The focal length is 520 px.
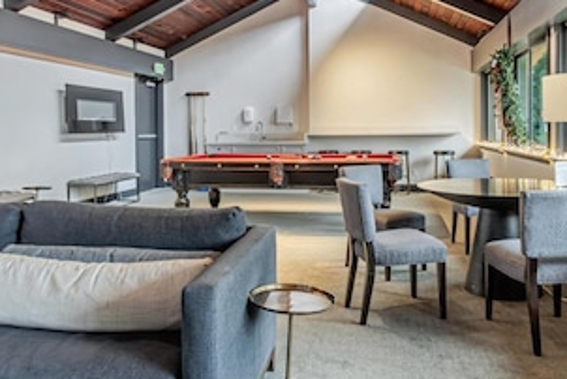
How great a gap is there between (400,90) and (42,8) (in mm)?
5772

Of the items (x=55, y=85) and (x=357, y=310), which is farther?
(x=55, y=85)

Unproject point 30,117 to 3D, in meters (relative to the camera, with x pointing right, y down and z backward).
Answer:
(-3.11, -0.93, -6.65)

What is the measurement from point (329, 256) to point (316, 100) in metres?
5.12

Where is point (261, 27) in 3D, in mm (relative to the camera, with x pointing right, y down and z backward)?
(-394, -3141, -9712)

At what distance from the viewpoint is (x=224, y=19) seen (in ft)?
31.6

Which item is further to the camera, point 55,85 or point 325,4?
point 325,4

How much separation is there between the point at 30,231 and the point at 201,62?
795cm

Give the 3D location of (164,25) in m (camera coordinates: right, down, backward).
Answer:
(-2.05, -2.89, -8.95)

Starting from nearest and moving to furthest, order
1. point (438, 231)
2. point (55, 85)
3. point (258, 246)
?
point (258, 246)
point (438, 231)
point (55, 85)

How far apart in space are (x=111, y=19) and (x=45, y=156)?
243 cm

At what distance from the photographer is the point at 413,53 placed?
898 centimetres

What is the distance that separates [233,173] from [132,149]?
12.3 ft

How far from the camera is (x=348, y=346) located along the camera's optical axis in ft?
9.32

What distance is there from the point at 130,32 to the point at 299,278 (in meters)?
5.88

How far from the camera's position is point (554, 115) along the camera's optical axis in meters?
3.12

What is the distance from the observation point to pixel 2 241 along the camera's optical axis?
2.49 m

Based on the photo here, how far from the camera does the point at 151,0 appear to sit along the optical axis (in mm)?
7834

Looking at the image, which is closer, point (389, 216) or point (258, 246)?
point (258, 246)

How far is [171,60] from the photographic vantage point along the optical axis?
10.0 m

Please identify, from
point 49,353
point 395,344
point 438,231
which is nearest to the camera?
point 49,353

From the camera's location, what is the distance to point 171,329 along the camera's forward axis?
1.97 m

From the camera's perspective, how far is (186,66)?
10.0 meters
